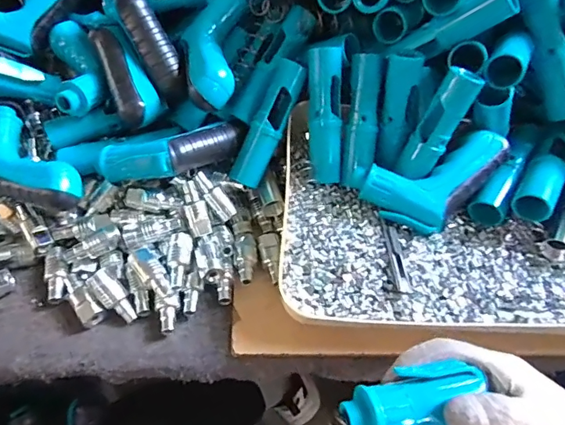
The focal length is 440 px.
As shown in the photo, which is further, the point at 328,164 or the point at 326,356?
the point at 328,164

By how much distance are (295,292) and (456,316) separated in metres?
0.129

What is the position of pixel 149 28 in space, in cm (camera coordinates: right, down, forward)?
(-12.6, -17.4, 41.5)

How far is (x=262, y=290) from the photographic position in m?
0.405

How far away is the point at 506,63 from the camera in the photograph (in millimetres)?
366

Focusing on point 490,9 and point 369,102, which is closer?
point 490,9

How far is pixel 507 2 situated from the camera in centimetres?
34.7

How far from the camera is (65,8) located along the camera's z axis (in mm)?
469

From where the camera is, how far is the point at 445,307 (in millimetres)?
361

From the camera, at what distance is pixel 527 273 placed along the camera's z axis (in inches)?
15.30

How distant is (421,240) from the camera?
39.0 cm

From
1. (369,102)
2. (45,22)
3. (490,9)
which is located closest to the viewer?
(490,9)

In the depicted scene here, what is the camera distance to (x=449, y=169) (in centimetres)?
39.6

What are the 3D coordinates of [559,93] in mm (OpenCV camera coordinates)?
(250, -107, 414)

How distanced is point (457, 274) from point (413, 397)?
0.503 ft

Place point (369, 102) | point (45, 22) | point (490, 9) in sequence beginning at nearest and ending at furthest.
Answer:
point (490, 9), point (369, 102), point (45, 22)

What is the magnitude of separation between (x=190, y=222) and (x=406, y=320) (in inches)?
8.08

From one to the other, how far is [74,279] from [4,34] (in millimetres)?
274

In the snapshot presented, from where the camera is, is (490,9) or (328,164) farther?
(328,164)

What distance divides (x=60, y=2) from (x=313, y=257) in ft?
1.244

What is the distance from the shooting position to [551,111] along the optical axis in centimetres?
42.6

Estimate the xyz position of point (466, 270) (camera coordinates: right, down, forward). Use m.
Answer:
(0.155, 0.049, 0.384)

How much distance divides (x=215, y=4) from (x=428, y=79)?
21.7 cm
